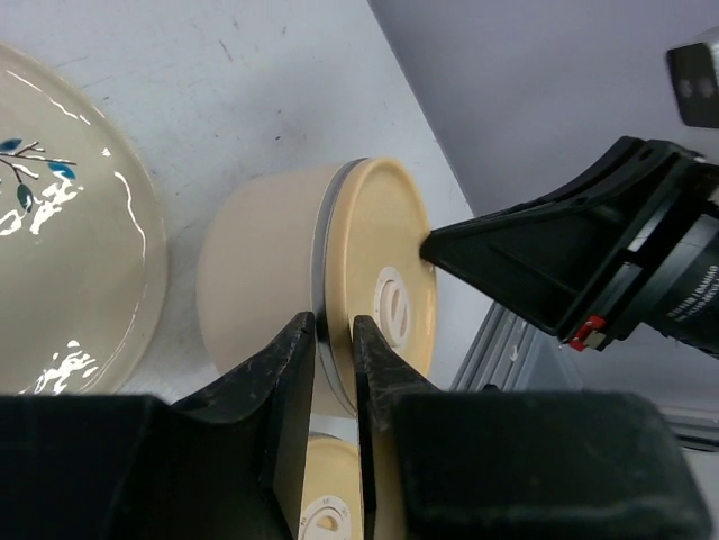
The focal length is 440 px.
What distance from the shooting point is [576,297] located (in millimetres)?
210

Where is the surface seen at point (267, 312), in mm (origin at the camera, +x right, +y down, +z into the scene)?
(-30, 14, 162)

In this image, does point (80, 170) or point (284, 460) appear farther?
point (80, 170)

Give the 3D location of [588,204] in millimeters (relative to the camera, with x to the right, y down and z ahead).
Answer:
(109, -32, 201)

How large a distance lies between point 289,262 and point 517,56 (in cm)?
40.2

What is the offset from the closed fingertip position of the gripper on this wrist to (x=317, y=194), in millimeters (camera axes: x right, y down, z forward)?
(-7, -46, 14)

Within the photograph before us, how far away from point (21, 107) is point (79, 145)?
2.8 cm

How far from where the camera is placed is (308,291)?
150 millimetres

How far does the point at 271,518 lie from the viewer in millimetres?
73

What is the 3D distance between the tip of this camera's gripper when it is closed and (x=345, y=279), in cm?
1.5

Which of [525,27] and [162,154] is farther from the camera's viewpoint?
[525,27]

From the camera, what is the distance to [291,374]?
92 millimetres

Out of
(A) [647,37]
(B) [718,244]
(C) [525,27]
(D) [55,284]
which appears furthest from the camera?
(C) [525,27]

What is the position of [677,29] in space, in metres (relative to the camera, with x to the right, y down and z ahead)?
(0.276, -0.206, 0.368)

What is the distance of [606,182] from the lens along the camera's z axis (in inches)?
8.08

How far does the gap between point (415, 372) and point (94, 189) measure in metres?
0.220

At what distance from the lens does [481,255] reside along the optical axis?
0.229 m

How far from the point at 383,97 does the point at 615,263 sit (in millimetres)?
295

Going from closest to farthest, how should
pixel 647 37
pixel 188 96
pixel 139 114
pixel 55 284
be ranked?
pixel 55 284
pixel 139 114
pixel 188 96
pixel 647 37

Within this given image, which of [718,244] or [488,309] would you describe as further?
[488,309]

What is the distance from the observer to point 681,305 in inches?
7.94

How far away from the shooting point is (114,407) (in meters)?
0.033

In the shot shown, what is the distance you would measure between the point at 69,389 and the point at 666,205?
29.5 centimetres

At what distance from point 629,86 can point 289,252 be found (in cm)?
41.6

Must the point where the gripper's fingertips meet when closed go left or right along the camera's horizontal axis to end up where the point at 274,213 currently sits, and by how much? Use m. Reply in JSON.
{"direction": "left", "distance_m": 0.024}

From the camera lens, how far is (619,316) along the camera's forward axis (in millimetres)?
200

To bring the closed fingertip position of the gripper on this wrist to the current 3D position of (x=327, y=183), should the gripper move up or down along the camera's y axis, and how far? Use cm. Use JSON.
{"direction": "up", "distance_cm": 5.1}
